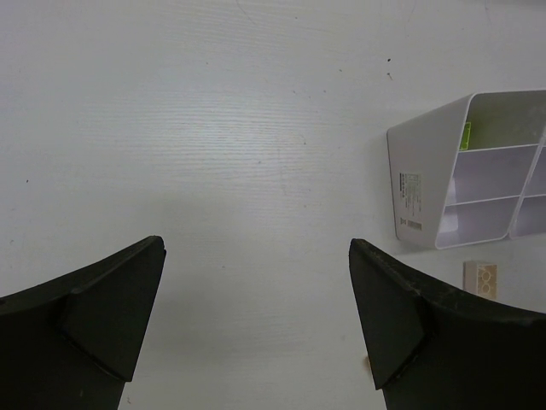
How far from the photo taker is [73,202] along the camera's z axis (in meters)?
0.343

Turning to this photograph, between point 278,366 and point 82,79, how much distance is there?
38.1 cm

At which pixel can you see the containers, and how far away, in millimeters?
[465, 183], 405 millimeters

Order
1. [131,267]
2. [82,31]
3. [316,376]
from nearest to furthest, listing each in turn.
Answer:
1. [131,267]
2. [82,31]
3. [316,376]

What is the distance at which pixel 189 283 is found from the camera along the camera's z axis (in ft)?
1.209

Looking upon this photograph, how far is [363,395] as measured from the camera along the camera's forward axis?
0.416 metres

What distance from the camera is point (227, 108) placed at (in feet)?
1.222

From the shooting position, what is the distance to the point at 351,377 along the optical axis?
16.20 inches

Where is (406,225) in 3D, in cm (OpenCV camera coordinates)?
(16.2, 2.0, 38.8)

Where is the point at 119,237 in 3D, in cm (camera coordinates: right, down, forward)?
(-15.5, 3.0, 35.3)

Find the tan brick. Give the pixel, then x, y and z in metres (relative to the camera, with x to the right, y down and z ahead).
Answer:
(479, 278), at (0.272, 0.090, 0.423)

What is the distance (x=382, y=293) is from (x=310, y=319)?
12.28 inches

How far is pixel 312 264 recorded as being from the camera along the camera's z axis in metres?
0.397

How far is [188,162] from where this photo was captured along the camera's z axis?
14.38 inches

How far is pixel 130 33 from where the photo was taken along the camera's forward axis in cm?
35.0

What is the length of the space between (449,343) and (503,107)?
0.357 m

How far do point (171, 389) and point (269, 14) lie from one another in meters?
0.435

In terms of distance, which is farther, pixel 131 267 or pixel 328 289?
pixel 328 289

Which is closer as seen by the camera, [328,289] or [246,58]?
[246,58]
